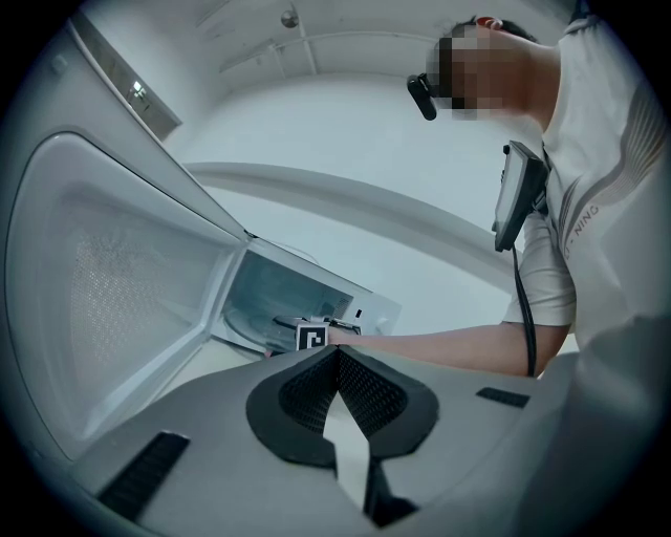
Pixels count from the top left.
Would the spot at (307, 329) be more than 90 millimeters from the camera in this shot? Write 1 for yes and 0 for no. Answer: 1
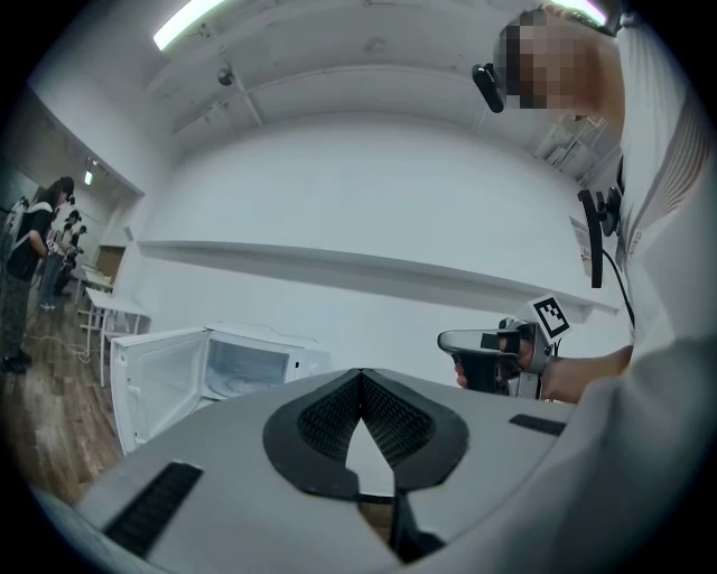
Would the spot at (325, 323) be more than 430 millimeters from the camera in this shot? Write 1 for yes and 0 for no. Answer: 1
